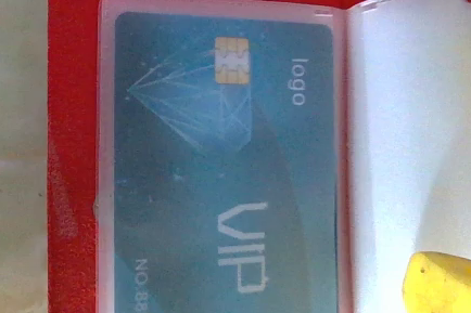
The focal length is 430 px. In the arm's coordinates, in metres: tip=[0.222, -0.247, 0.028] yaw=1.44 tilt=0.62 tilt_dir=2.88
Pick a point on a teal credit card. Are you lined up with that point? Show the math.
Teal credit card: at (225, 152)
Going straight down, the gripper lands at: (194, 246)
Error right in the image ~ 0.007 m
Error up in the image ~ 0.022 m
Image right, in the arm's axes = (cos(yaw), sin(yaw)) = (cos(1.44), sin(1.44)) = (0.130, 0.991)
Image up, in the arm's axes = (-sin(yaw), cos(yaw)) = (-0.991, 0.130)
Move = error right * image right + error up * image up = 0.007 * (0.130, 0.991) + 0.022 * (-0.991, 0.130) = (-0.021, 0.010) m
Target = tip + move = (0.222, -0.247) + (-0.021, 0.010) = (0.201, -0.237) m
Distance to move = sqrt((-0.021)**2 + 0.010**2) = 0.023 m
Lined up (within 0.02 m)? 0.023 >= 0.02, so no
